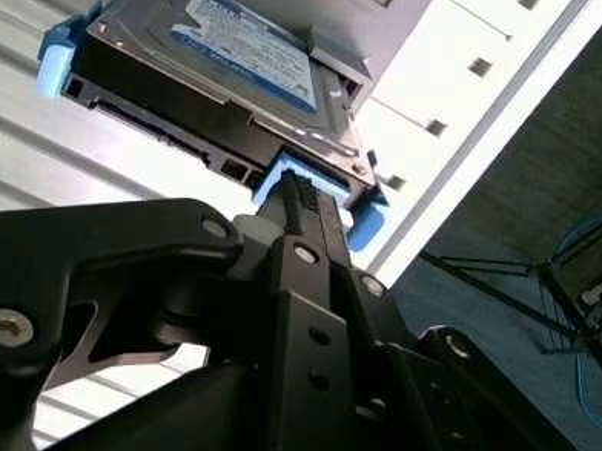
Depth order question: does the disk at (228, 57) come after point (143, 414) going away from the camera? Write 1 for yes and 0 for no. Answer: 1
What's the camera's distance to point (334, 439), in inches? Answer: 2.9 inches
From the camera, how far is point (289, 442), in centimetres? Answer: 7.0 centimetres
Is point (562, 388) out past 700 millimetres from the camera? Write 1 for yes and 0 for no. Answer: 1
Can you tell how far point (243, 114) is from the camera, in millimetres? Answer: 187 millimetres
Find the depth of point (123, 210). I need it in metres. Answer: 0.105 metres
